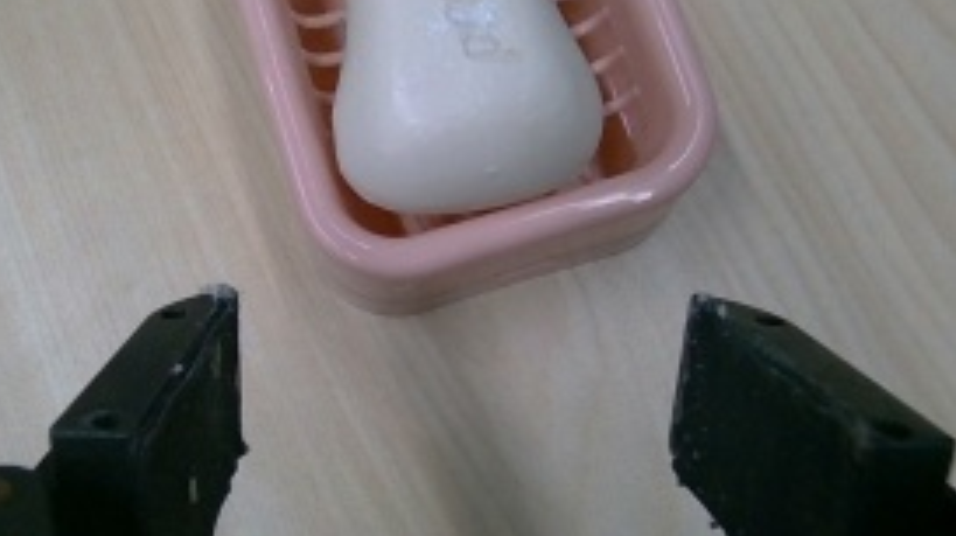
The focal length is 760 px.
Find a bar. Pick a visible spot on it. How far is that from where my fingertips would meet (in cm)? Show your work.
Where the fingertips would meet: at (443, 345), depth ≈ 11.2 cm
Bar: at (456, 40), depth ≈ 13.3 cm
Ahead = object depth − fingertip depth = 13.3 − 11.2 = 2.1 cm
Right of the fingertips ≈ 0.4 cm
Down from the fingertips ≈ -5.2 cm
Distance = √(ahead² + right² + down²) = √(2.1² + 0.4² + (-5.2)²) = 5.6 cm
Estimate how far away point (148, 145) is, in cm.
18.3
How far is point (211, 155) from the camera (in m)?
0.182
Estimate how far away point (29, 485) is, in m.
0.067
